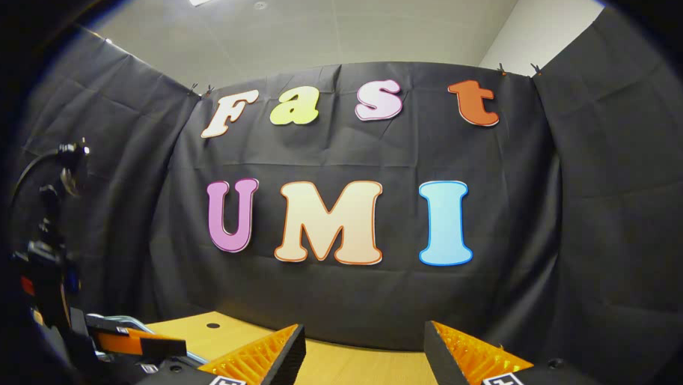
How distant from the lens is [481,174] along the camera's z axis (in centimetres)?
69.5

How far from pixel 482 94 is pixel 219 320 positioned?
4.919ft

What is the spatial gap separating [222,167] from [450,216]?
36.51 inches

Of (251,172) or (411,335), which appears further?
(251,172)

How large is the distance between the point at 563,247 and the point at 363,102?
974 mm

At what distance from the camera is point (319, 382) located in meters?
0.416

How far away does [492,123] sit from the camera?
734 millimetres

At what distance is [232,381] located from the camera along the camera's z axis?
0.062 m

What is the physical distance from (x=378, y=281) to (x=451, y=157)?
529 mm

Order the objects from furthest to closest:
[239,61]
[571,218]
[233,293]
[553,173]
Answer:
[239,61], [233,293], [553,173], [571,218]

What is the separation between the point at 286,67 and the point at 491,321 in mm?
2839

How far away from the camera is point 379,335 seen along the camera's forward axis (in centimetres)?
62.7

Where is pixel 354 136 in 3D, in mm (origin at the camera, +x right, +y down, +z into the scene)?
(44, -237, 866)

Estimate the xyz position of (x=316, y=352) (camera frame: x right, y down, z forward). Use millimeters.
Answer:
(-98, 561, 586)

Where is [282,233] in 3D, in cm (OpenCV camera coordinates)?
(-20.7, 15.5, 79.3)

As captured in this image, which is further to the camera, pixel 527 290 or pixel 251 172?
pixel 251 172

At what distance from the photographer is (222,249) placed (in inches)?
32.77

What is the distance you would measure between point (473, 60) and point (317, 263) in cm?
243.7

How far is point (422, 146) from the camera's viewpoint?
78.7 centimetres

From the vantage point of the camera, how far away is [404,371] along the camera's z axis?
0.464m

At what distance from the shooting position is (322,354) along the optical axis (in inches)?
22.59

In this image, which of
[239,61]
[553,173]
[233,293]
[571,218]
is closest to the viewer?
[571,218]
